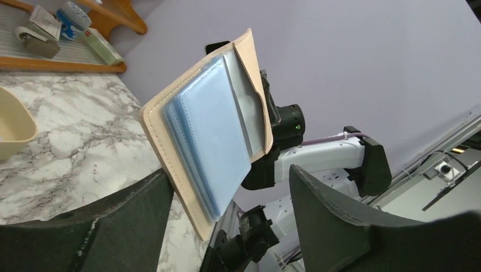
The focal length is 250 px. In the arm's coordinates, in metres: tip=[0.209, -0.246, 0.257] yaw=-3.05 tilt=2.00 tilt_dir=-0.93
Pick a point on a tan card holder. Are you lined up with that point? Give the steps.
Tan card holder: pixel (154, 126)
Spot straight below the gripper: (201, 194)
Gap right in the image ~ -0.046 m
Gap up in the image ~ -0.025 m, after correcting for the viewing angle (in raw pixels, the point is above the landing spot)
Image right, in the arm's axes = (cos(yaw), sin(yaw)) = (cos(-3.05), sin(-3.05)) = (-0.996, -0.091)
Image up, in the arm's axes = (-sin(yaw), cos(yaw)) = (0.091, -0.996)
Move = gap right * image right + gap up * image up = -0.046 * (-0.996, -0.091) + (-0.025) * (0.091, -0.996) = (0.044, 0.029) m
Target = tip + move = (0.209, -0.246) + (0.044, 0.029) = (0.253, -0.217) m
Length of the move = sqrt(0.044**2 + 0.029**2) = 0.053 m
Lined up (within 0.02 m)? 0.053 >= 0.02, so no
